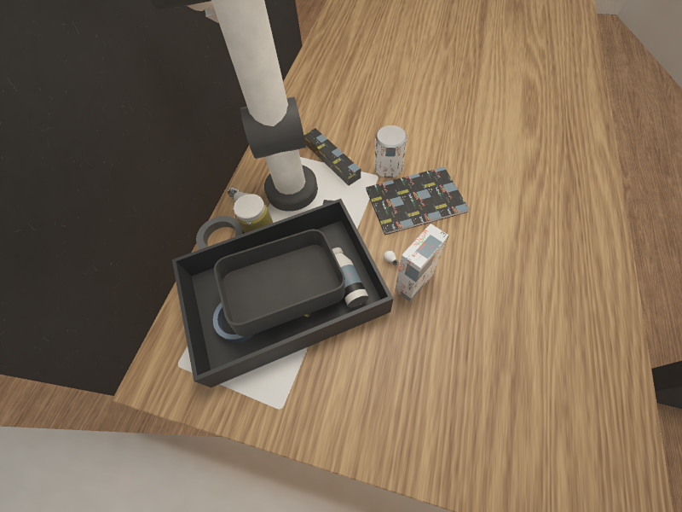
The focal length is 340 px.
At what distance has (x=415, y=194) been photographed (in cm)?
83.0

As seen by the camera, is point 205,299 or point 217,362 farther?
point 205,299

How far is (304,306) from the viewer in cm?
62.7

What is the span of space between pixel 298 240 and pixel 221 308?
0.21 metres

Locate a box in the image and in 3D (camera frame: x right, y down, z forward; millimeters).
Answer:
(420, 261), at (135, 9, 579)

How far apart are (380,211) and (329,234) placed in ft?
0.44

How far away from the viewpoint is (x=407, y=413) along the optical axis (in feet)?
2.00

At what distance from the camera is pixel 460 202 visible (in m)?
0.81

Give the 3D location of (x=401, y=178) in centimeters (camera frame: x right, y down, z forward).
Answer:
(15.3, -19.4, 85.6)

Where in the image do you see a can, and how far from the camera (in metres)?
(390,151), 0.792 metres

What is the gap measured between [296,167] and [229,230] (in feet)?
0.74

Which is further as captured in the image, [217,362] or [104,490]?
[217,362]

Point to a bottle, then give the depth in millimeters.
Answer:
(352, 281), 686 millimeters

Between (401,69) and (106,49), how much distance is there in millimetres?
797

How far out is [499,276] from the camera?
2.382ft

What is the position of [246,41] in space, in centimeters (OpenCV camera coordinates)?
(-14.6, -33.1, 52.6)

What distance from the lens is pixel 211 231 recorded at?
0.82 metres

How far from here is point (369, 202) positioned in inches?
33.16

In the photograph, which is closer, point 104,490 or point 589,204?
point 104,490

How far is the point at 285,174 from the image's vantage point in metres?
0.76
